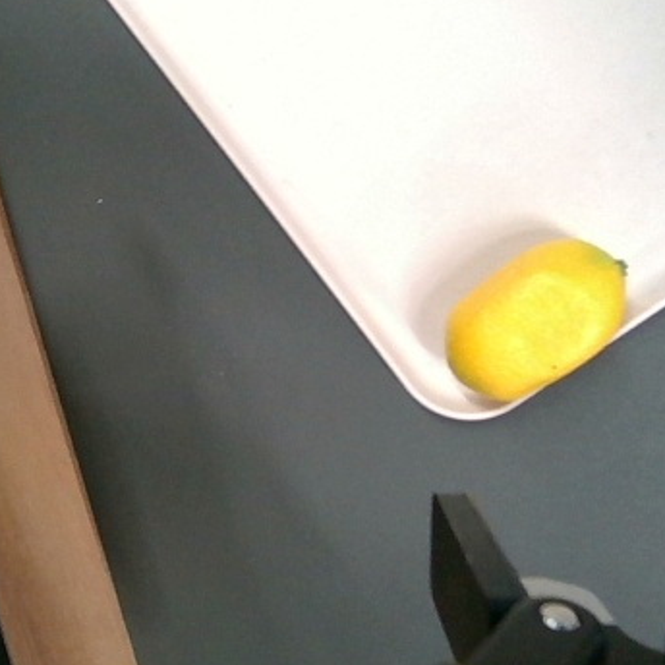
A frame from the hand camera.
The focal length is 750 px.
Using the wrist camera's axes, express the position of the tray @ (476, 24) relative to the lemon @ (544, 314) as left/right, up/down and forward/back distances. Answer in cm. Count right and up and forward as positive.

(-1.6, 12.9, 3.7)

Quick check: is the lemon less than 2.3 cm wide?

No.

